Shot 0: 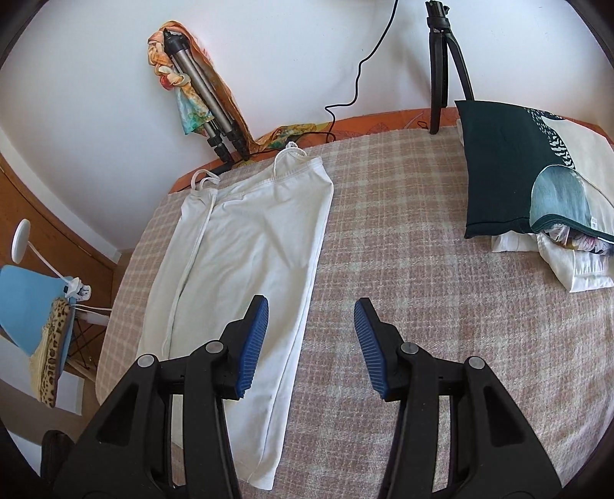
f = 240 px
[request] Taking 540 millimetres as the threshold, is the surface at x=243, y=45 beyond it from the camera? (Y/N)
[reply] N
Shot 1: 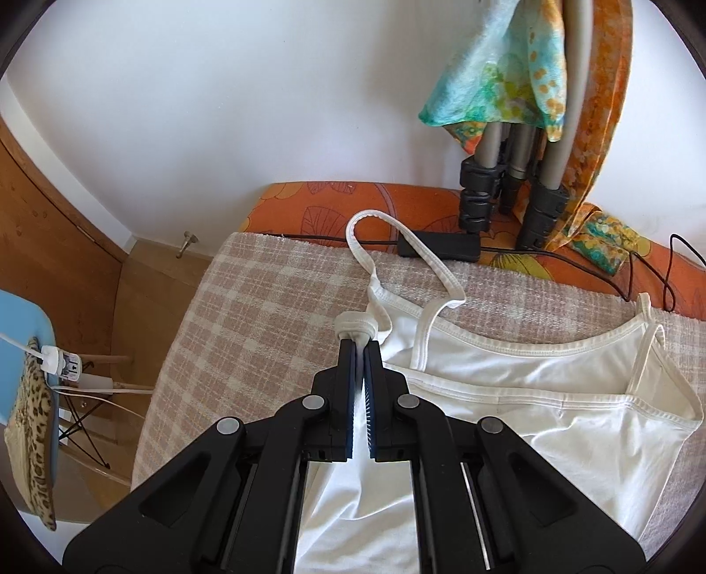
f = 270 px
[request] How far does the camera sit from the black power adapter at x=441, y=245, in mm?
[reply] 206
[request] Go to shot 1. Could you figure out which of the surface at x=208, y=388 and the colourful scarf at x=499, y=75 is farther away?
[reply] surface at x=208, y=388
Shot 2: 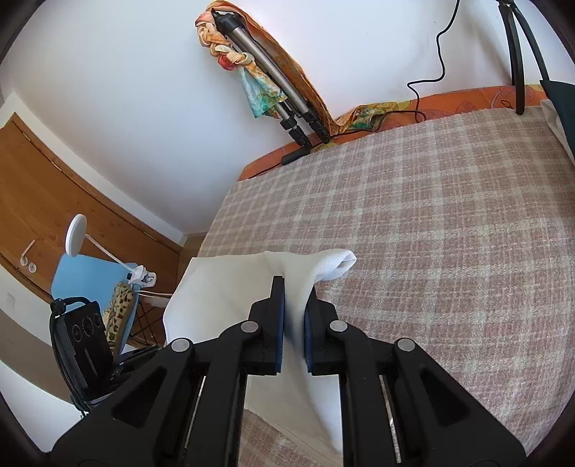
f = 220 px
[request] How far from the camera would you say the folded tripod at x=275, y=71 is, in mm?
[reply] 288
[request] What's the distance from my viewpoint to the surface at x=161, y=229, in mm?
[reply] 1491
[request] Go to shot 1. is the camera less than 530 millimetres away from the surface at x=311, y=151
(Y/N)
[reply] Y
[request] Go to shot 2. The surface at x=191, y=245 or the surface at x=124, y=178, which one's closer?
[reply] surface at x=124, y=178
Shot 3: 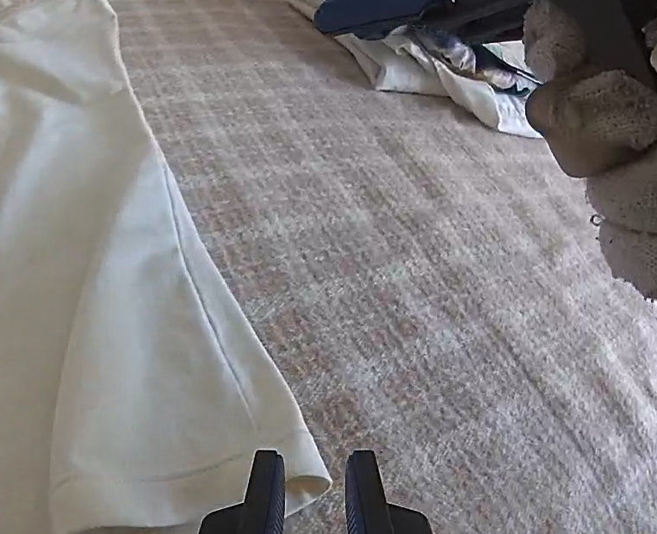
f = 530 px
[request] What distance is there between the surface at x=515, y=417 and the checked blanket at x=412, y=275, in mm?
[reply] 79
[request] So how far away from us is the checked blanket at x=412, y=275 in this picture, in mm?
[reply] 241
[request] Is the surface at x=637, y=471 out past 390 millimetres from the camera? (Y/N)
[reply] N
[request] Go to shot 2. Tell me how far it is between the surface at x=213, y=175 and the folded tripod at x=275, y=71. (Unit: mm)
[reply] 505
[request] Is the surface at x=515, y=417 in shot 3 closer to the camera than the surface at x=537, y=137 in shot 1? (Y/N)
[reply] N
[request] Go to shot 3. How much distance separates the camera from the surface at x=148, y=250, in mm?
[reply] 184
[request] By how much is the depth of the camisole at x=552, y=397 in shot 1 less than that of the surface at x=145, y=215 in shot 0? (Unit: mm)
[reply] 694
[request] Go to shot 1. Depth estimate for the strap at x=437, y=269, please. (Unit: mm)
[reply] 200
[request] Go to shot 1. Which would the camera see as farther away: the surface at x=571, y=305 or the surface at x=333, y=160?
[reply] surface at x=333, y=160
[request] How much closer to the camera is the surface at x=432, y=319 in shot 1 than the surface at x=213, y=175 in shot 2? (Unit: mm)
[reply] 546
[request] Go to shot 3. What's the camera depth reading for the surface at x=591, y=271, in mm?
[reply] 298
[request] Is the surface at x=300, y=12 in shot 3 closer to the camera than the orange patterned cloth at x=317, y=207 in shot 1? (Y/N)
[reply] N
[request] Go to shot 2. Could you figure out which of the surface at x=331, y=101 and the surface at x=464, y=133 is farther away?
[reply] surface at x=331, y=101
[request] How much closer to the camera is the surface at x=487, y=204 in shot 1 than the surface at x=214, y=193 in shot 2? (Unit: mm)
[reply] 685
